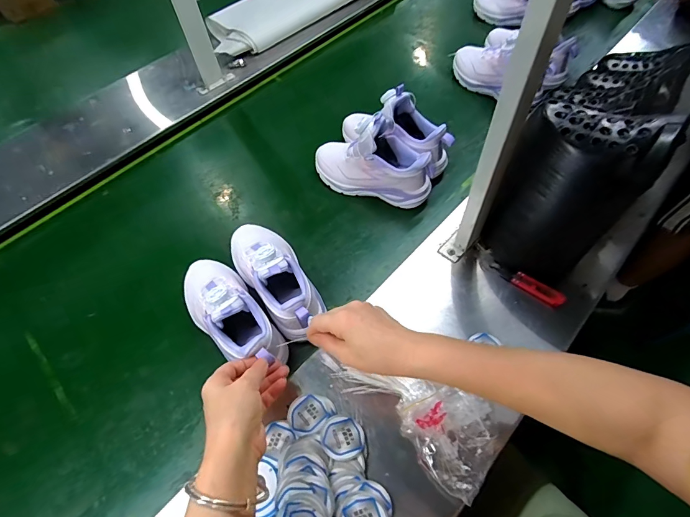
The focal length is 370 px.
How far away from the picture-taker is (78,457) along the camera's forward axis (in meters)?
0.471

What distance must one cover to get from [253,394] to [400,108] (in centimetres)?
51.3

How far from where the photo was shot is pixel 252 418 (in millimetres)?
338

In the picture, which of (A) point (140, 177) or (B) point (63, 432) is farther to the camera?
(A) point (140, 177)

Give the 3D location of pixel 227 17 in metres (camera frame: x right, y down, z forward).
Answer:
(-0.283, -0.582, 0.886)

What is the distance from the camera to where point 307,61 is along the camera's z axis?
0.922 meters

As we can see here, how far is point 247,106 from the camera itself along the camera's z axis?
809mm

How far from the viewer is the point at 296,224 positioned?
63.6cm

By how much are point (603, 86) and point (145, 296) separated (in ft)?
2.670

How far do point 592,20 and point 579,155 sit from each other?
86.9cm

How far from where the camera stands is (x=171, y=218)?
26.38 inches

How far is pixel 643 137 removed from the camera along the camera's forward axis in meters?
0.373

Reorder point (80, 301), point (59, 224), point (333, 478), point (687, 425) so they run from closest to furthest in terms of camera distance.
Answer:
point (687, 425) < point (333, 478) < point (80, 301) < point (59, 224)

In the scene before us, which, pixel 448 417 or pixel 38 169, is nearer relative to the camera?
pixel 448 417

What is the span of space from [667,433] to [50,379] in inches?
28.08

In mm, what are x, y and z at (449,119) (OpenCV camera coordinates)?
(217, -287, 758)

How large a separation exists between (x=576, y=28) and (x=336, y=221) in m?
0.940

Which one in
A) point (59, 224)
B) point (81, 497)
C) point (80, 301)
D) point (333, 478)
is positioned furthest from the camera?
point (59, 224)

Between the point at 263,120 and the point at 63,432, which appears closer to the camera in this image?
the point at 63,432

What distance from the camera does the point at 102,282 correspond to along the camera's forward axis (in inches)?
23.92

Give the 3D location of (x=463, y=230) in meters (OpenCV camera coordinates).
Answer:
(0.172, -0.040, 0.532)

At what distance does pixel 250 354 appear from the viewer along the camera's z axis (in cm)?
42.5

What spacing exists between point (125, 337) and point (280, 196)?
1.113ft
